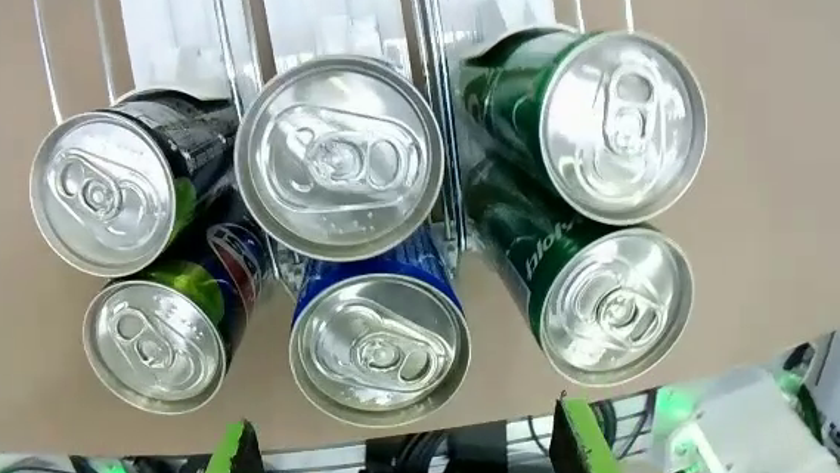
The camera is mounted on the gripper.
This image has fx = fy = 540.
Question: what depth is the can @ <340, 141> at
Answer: 12.5 centimeters from the camera.

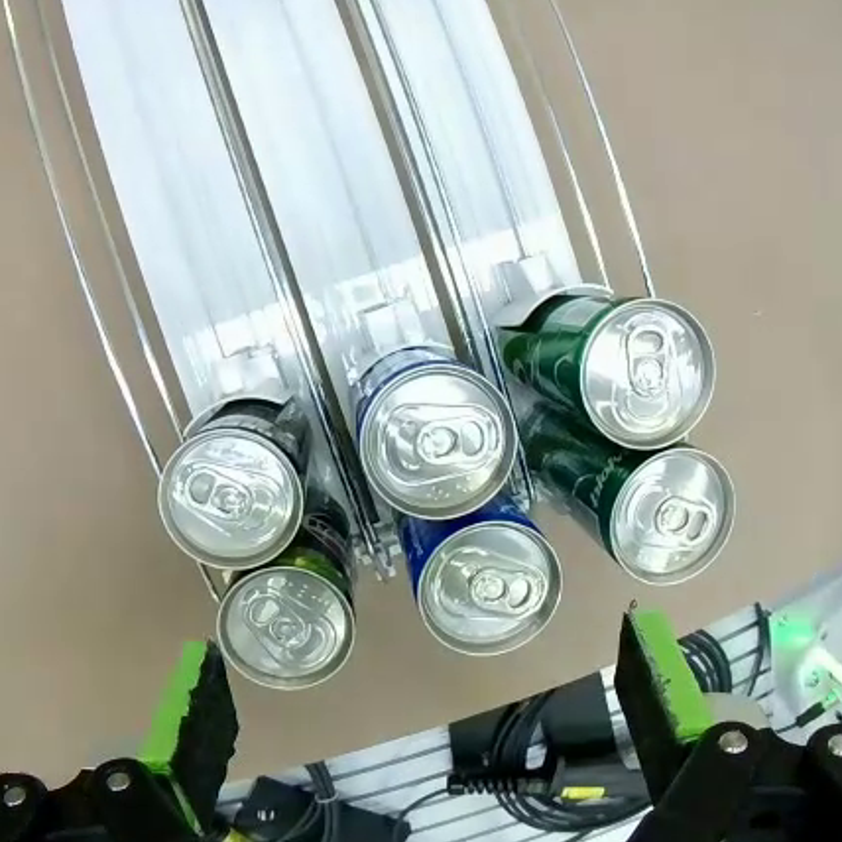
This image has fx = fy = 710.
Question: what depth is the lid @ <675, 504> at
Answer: 23.8 centimeters from the camera.

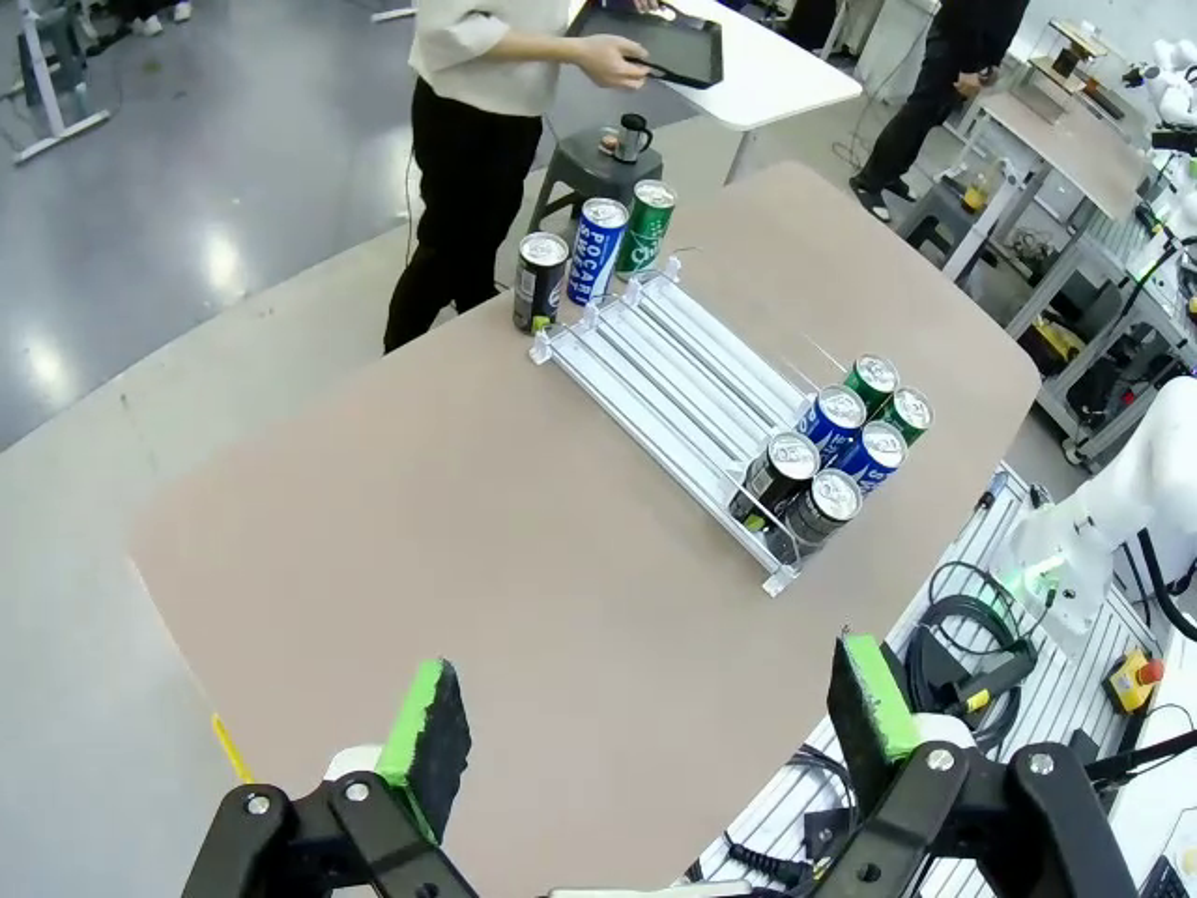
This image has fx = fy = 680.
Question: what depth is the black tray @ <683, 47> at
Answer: 118.2 centimeters from the camera.

